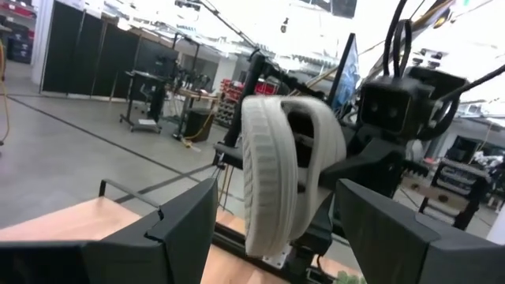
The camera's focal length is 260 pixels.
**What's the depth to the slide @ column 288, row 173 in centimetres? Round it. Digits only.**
14

